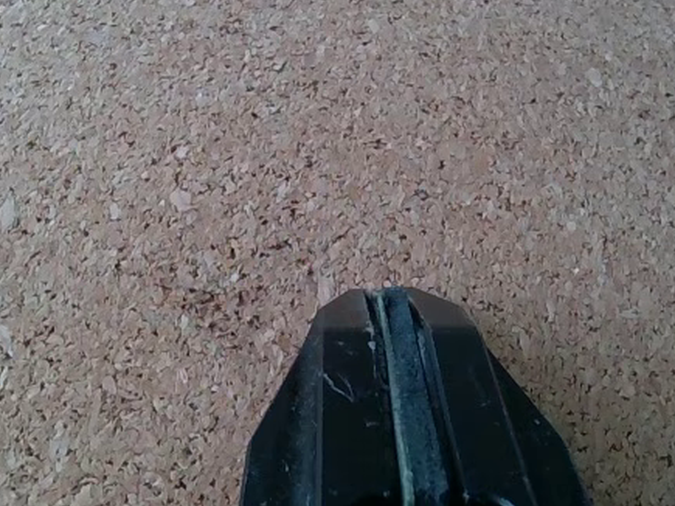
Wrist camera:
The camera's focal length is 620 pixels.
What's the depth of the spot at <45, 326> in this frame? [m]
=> 0.107 metres.
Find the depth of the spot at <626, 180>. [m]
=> 0.120 metres.
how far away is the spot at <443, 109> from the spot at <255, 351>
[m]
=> 0.062 metres.
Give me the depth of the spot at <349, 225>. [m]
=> 0.115 metres.
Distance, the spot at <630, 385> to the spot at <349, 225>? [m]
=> 0.056 metres.
